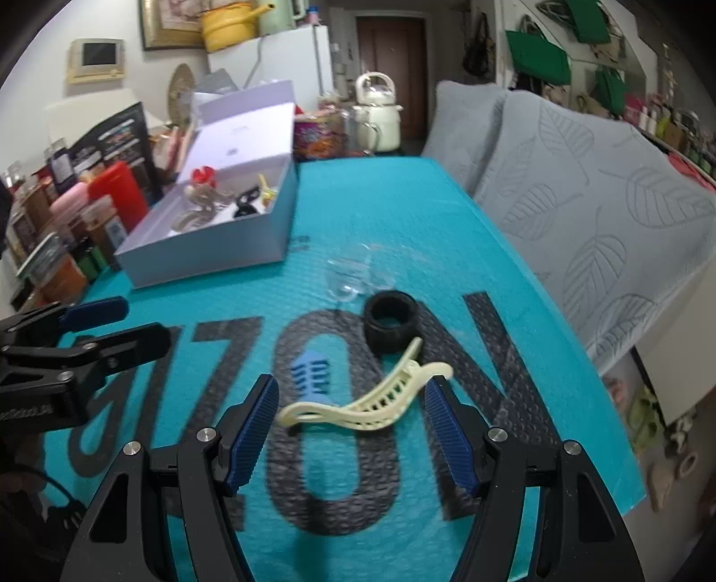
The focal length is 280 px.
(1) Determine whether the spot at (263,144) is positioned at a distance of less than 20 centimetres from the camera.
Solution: no
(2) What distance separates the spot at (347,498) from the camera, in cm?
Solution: 13.0 centimetres
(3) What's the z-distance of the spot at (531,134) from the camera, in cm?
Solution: 32.8 centimetres
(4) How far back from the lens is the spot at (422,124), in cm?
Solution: 320.3 centimetres
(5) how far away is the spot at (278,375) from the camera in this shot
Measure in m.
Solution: 0.192 metres
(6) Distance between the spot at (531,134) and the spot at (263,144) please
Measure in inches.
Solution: 18.5 inches
